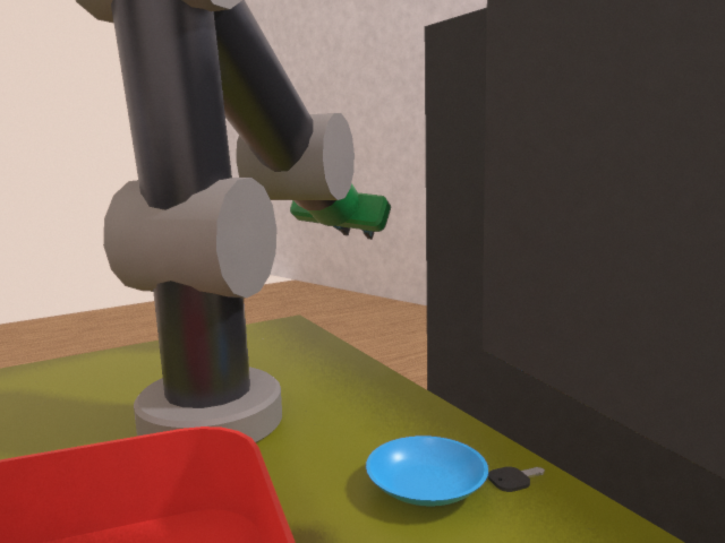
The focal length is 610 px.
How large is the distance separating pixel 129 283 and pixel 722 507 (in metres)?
0.639

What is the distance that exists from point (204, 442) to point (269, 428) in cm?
12.6

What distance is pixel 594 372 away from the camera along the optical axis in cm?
30.7

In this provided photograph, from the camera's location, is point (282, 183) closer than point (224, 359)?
No

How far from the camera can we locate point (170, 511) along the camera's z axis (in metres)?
0.437

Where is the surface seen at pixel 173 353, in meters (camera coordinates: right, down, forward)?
(-0.168, 0.073, 0.533)

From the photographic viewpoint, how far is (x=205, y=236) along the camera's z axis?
0.482 metres

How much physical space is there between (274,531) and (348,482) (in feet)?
0.460

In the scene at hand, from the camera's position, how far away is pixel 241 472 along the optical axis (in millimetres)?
426

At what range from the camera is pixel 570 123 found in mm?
303

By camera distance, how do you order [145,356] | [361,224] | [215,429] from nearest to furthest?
[215,429] → [145,356] → [361,224]

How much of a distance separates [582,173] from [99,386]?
589 mm

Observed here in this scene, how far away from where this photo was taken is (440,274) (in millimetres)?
1028

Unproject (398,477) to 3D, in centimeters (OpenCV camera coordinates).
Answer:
(2.8, 16.3, 47.9)

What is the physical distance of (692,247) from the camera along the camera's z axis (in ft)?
0.815

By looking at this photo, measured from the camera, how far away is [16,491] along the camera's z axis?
0.397 metres
